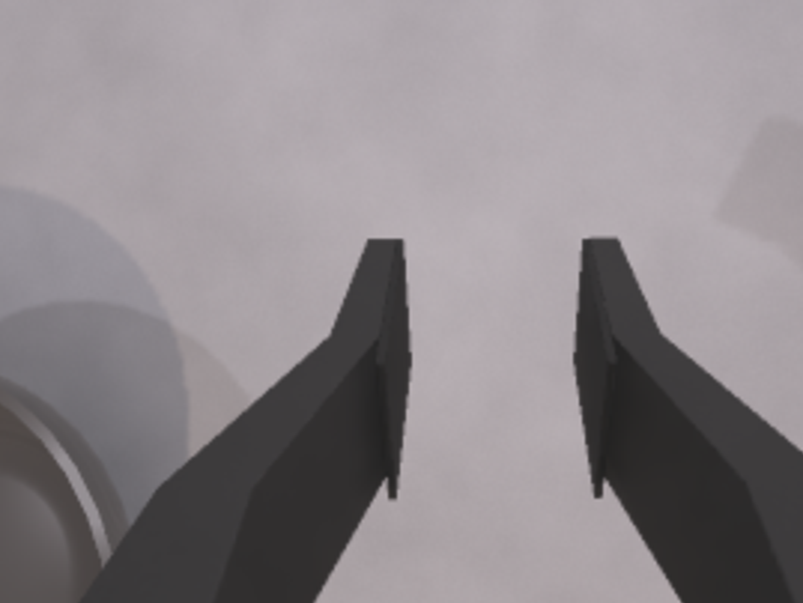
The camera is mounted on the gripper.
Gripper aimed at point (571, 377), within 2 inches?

No.

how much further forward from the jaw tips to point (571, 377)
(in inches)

2 inches.

